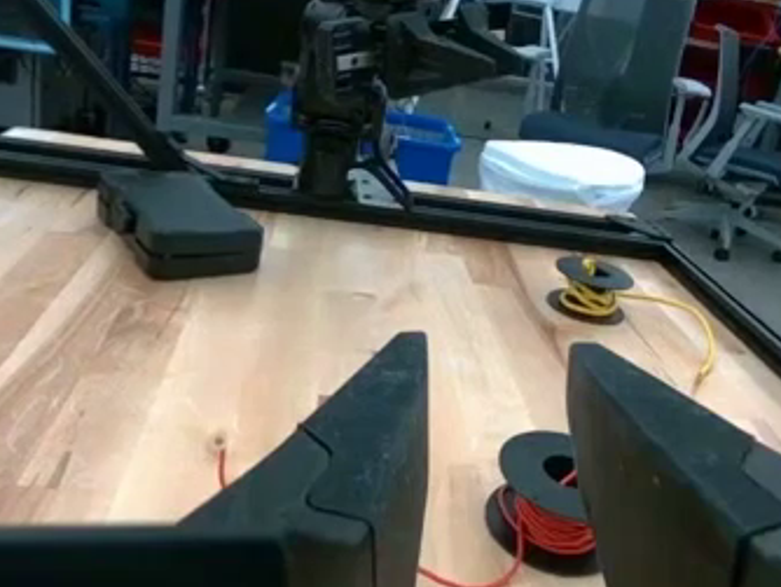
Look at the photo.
**Question:** In which lateral direction, left or right, does the small black spool near (538, 450) sit relative to the gripper?
**Answer:** Right

**Question:** How far past the fingertips, in the pointing direction, is the small black spool near (538, 450)? Answer in cm.
**Answer:** Approximately 22.3 cm

**Question:** From the gripper's perspective, how far above or below its aim is the small black spool near (538, 450)? Answer in cm.
**Answer:** Down: 17.6 cm

